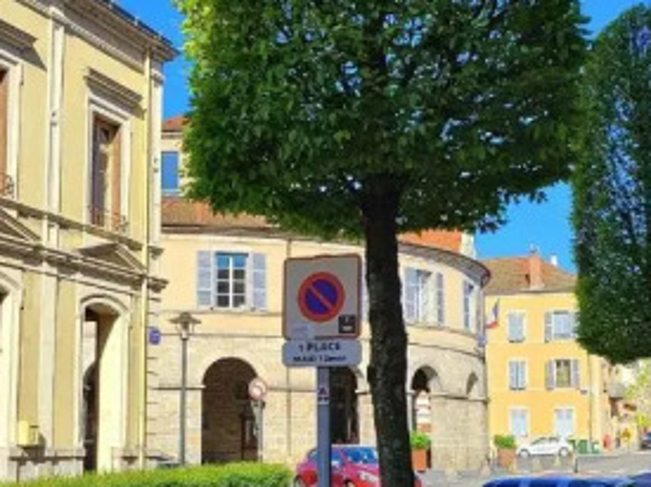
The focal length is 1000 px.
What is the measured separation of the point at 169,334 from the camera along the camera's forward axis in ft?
120

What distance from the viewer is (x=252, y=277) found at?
1497 inches

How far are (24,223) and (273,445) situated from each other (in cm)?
1928

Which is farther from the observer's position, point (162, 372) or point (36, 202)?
point (162, 372)

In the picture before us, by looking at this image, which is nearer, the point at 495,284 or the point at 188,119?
the point at 188,119

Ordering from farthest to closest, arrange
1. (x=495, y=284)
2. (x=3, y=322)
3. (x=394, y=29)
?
1. (x=495, y=284)
2. (x=3, y=322)
3. (x=394, y=29)

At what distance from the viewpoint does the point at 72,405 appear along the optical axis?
20532mm

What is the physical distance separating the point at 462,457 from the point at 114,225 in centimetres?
2515

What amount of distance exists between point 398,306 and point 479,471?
127 ft

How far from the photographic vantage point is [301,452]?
1455 inches

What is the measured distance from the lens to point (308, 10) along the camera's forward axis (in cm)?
590

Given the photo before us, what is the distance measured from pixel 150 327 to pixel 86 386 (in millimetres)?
2533

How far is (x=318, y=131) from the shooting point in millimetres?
5818

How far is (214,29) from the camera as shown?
21.2 ft

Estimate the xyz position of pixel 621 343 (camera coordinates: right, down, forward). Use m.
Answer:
(5.14, 1.78, 17.68)

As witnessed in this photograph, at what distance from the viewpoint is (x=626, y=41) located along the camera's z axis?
58.4 feet

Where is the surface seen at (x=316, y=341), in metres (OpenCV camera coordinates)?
(-0.06, 0.63, 6.40)

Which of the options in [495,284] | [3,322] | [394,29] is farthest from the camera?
[495,284]

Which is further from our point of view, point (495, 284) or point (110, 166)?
point (495, 284)

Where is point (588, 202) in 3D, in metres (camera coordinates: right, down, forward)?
(4.60, -0.70, 18.04)

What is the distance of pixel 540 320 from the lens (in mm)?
68529

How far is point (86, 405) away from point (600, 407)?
53.5 m

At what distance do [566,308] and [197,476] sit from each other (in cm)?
5216
